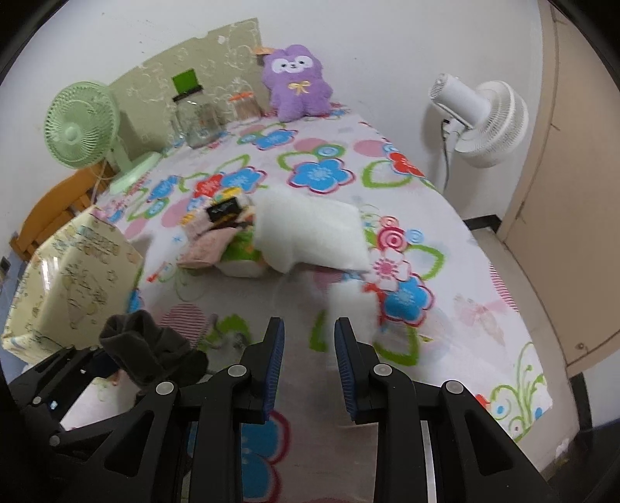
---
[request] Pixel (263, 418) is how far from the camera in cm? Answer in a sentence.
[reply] The distance from the camera to pixel (263, 418) is 6.6 centimeters.
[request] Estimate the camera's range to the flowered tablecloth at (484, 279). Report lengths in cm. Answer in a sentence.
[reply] The picture puts the flowered tablecloth at (484, 279) at a depth of 15.9 centimeters.
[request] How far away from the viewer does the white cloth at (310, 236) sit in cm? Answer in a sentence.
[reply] Along the camera's viewing axis, the white cloth at (310, 236) is 16.1 centimeters out.
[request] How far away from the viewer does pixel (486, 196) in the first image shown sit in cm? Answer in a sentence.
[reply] Pixel (486, 196) in the first image shown appears at a camera distance of 87.9 centimeters.
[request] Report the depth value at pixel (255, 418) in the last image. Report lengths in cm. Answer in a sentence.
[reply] Pixel (255, 418) in the last image has a depth from the camera of 6.5 centimeters.
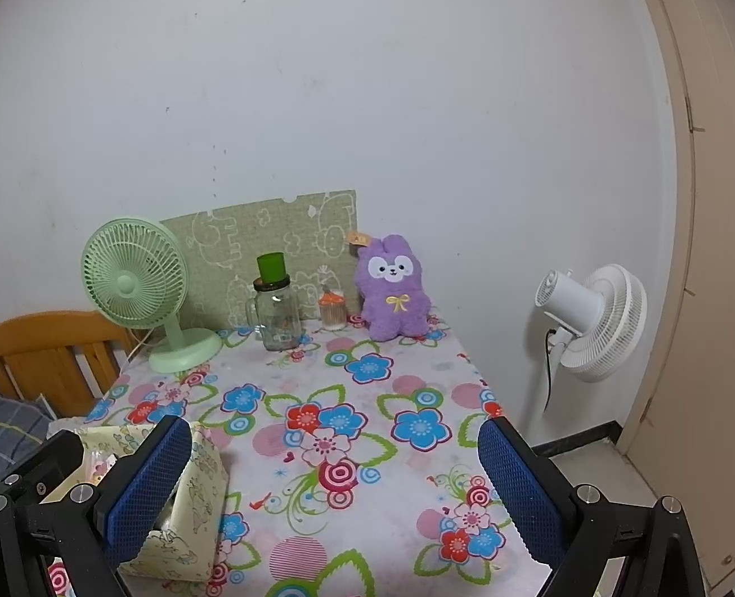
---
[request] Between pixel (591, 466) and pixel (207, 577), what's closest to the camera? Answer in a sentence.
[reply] Between pixel (207, 577) and pixel (591, 466), the nearer to the camera turns out to be pixel (207, 577).
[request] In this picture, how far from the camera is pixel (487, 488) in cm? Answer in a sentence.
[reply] In camera coordinates, pixel (487, 488) has a depth of 33.1 centimeters.
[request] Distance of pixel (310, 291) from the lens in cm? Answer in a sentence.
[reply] The range from the camera to pixel (310, 291) is 78.0 centimeters.
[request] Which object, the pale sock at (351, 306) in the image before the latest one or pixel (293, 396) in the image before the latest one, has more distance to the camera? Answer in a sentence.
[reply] For the pale sock at (351, 306) in the image before the latest one versus pixel (293, 396) in the image before the latest one, the deeper object is the pale sock at (351, 306) in the image before the latest one.
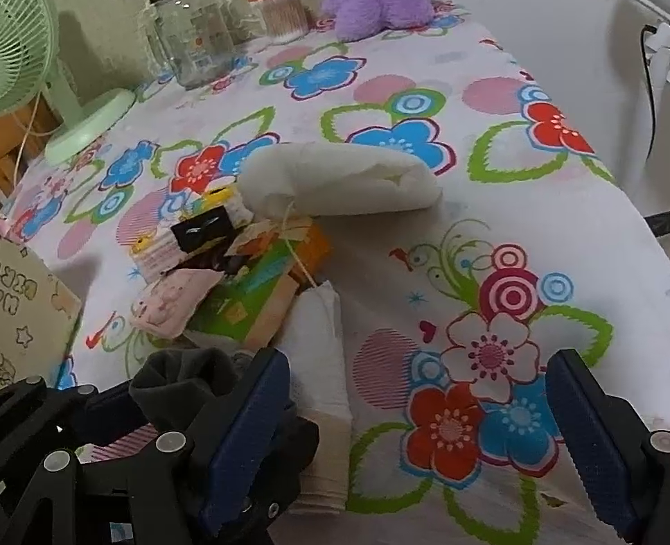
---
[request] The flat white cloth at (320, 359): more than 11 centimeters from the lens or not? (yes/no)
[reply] Yes.
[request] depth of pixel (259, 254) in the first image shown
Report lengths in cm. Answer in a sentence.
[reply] From the lens, pixel (259, 254) in the first image shown is about 17.3 centimeters away.
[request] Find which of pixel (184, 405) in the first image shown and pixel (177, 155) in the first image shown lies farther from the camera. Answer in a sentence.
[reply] Comparing how far pixel (184, 405) in the first image shown and pixel (177, 155) in the first image shown are from the camera, the farther is pixel (177, 155) in the first image shown.
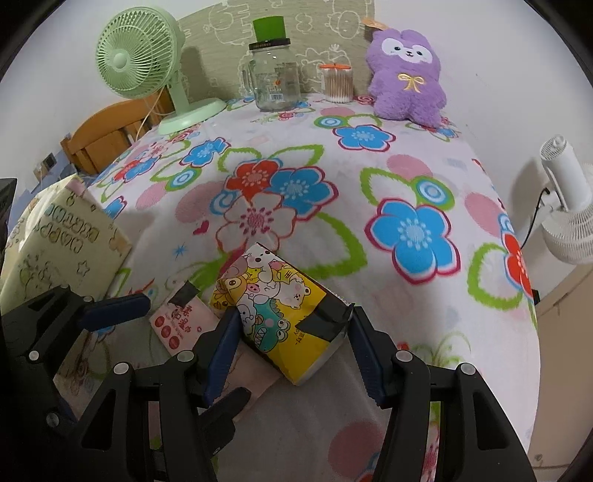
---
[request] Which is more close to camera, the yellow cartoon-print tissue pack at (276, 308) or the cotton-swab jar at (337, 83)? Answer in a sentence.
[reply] Comparing the yellow cartoon-print tissue pack at (276, 308) and the cotton-swab jar at (337, 83), the smaller distance from the camera belongs to the yellow cartoon-print tissue pack.
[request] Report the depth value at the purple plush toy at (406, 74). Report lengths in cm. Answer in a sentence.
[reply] From the look of it, the purple plush toy at (406, 74) is 24.1 centimeters from the camera.
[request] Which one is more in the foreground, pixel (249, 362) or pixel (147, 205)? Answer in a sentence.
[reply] Of pixel (249, 362) and pixel (147, 205), the one in front from the camera's view is pixel (249, 362).
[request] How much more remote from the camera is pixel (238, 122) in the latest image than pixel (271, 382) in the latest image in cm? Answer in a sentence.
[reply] Pixel (238, 122) in the latest image is more remote from the camera than pixel (271, 382) in the latest image by 23.3 centimeters.
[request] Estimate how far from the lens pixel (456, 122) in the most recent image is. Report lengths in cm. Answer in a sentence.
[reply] The z-distance from the camera to pixel (456, 122) in the most recent image is 35.6 centimeters.
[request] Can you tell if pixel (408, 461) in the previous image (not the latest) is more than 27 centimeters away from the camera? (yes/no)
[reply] No.
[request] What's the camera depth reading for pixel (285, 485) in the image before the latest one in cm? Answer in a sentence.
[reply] The depth at pixel (285, 485) in the image before the latest one is 11.4 centimeters.
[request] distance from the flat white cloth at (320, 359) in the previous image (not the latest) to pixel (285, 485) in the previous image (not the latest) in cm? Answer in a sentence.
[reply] As the crow flies, the flat white cloth at (320, 359) in the previous image (not the latest) to pixel (285, 485) in the previous image (not the latest) is 6.4 centimeters.
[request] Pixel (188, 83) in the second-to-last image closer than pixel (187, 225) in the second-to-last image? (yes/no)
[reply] No.
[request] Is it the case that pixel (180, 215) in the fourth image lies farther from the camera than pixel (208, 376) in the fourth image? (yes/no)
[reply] Yes.
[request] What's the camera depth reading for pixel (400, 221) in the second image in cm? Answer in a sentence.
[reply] From the look of it, pixel (400, 221) in the second image is 74.8 centimeters from the camera.
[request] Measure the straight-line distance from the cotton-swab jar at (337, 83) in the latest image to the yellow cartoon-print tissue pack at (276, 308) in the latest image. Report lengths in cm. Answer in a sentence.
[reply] In the real scene, the cotton-swab jar at (337, 83) in the latest image and the yellow cartoon-print tissue pack at (276, 308) in the latest image are separated by 41.5 centimeters, point to point.
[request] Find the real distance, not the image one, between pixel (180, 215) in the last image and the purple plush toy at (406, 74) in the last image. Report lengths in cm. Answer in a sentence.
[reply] The distance from pixel (180, 215) in the last image to the purple plush toy at (406, 74) in the last image is 37.7 centimeters.
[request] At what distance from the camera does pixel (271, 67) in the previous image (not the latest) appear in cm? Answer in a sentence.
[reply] The z-distance from the camera to pixel (271, 67) in the previous image (not the latest) is 45.1 centimeters.
